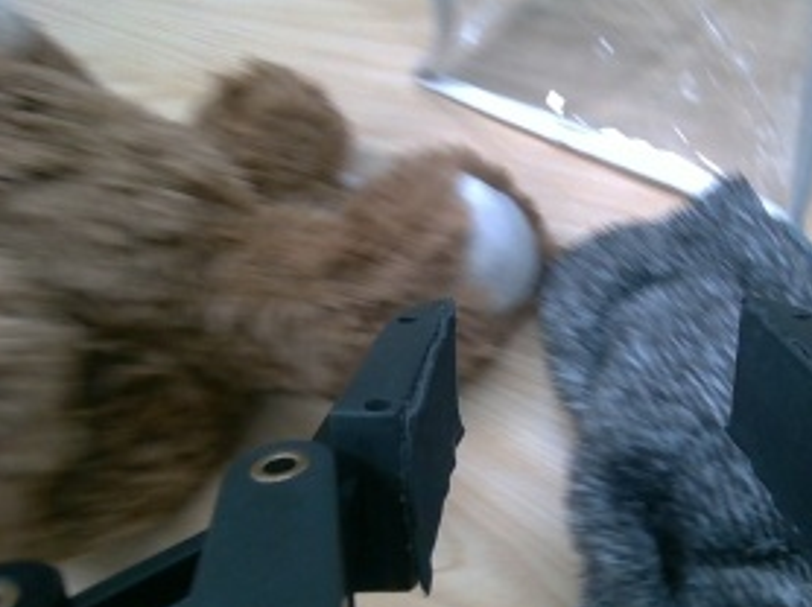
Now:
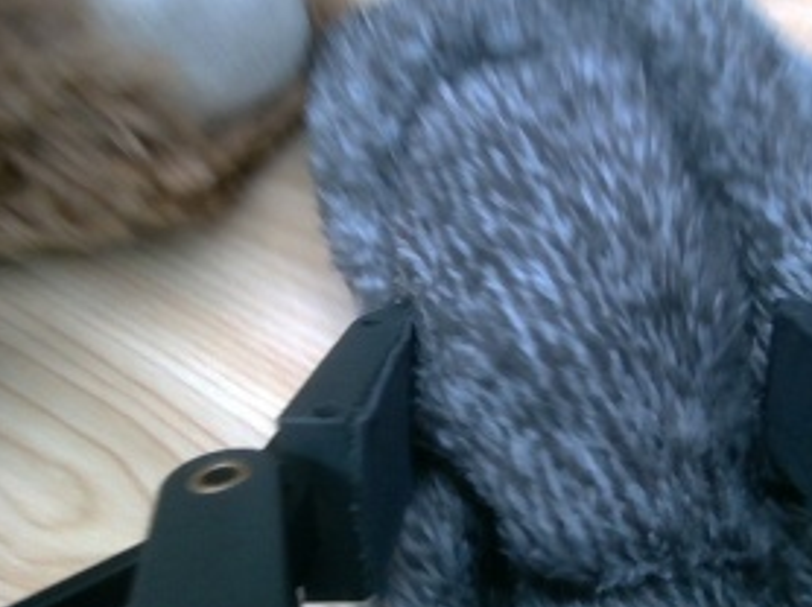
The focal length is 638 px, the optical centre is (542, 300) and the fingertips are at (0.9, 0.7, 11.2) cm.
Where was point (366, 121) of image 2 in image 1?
[576, 314]
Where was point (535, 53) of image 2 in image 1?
[678, 276]
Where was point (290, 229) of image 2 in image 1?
[525, 378]
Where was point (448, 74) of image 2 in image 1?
[626, 288]
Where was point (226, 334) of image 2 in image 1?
[494, 444]
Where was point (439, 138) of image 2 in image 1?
[619, 325]
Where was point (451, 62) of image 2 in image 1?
[628, 282]
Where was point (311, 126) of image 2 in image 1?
[541, 318]
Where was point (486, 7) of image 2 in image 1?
[647, 250]
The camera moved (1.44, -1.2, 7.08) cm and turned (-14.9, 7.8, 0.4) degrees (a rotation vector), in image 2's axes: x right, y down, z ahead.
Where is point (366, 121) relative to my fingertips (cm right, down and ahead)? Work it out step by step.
Match in image 1: (576, 314)
Lens distortion: small
Without the rotation = (576, 314) rotated by (14.9, -7.8, -0.4) degrees = (488, 145)
Parallax in x = 488 - 366 = 122 px
Pixels from centre = 488 - 542 = -54 px
Depth = (focal length * move right - pixels from centre * move ahead) / parallax = (638 * 1.44 - (-54) * 7.08) / 122 = (918.72 - (-382.32)) / 122 = 1301.04 / 122 = 10.7 cm
Right of the camera = (x - centre x) * depth / focal length = (366 - 542) * 10.7 / 638 = -3.0 cm
Down from the camera = (y - centre y) * depth / focal length = (121 - 300) * 10.7 / 638 = -3.0 cm
Offset = (right, down, depth) - fingertips = (-3.0, -3.0, 10.7) - (0.9, 0.7, 11.2) = (-3.9, -3.7, -0.5) cm
Would the fingertips close on that exact spot? no
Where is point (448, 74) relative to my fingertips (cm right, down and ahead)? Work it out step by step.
Match in image 1: (626, 288)
Lens distortion: small
Without the rotation = (626, 288) rotated by (14.9, -7.8, -0.4) degrees = (539, 118)
Parallax in x = 539 - 448 = 91 px
Pixels from centre = 539 - 542 = -3 px
Depth = (focal length * move right - pixels from centre * move ahead) / parallax = (638 * 1.44 - (-3) * 7.08) / 91 = (918.72 - (-21.24)) / 91 = 939.96 / 91 = 10.3 cm
Right of the camera = (x - centre x) * depth / focal length = (448 - 542) * 10.3 / 638 = -1.5 cm
Down from the camera = (y - centre y) * depth / focal length = (74 - 300) * 10.3 / 638 = -3.6 cm
Offset = (right, down, depth) - fingertips = (-1.5, -3.6, 10.3) - (0.9, 0.7, 11.2) = (-2.4, -4.3, -0.9) cm
Would the fingertips close on that exact spot? no
